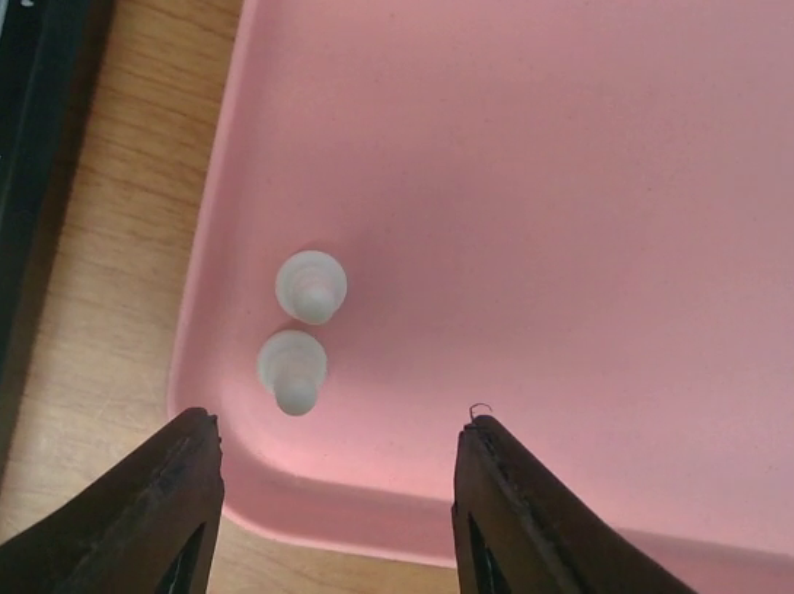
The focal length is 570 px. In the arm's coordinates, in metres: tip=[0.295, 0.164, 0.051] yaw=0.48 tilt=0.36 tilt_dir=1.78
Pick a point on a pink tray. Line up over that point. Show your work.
Pink tray: at (523, 107)
Spot straight below the gripper: (329, 374)
Offset right in the image ≈ 0.044 m
Offset up in the image ≈ 0.061 m
Image right, in the arm's axes = (cos(yaw), sin(yaw)) = (cos(0.48), sin(0.48)) = (0.887, 0.462)
Image up, in the arm's axes = (-sin(yaw), cos(yaw)) = (-0.462, 0.887)
Move = offset right * image right + offset up * image up = 0.044 * (0.887, 0.462) + 0.061 * (-0.462, 0.887) = (0.011, 0.074) m
Goal = tip + move = (0.295, 0.164) + (0.011, 0.074) = (0.306, 0.238) m
Length of the move = sqrt(0.011^2 + 0.074^2) = 0.075 m
Lined up before the move (within 0.02 m)? 0.075 >= 0.02, so no
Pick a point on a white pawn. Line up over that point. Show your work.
White pawn: at (311, 280)
Spot straight below the gripper: (329, 374)
Offset right in the image ≈ -0.005 m
Offset up in the image ≈ 0.024 m
Image right, in the arm's axes = (cos(yaw), sin(yaw)) = (cos(0.48), sin(0.48)) = (0.887, 0.462)
Image up, in the arm's axes = (-sin(yaw), cos(yaw)) = (-0.462, 0.887)
Move = offset right * image right + offset up * image up = -0.005 * (0.887, 0.462) + 0.024 * (-0.462, 0.887) = (-0.016, 0.019) m
Goal = tip + move = (0.295, 0.164) + (-0.016, 0.019) = (0.279, 0.183) m
Length of the move = sqrt((-0.016)^2 + 0.019^2) = 0.025 m
Lined up before the move (within 0.02 m)? 0.025 >= 0.02, so no
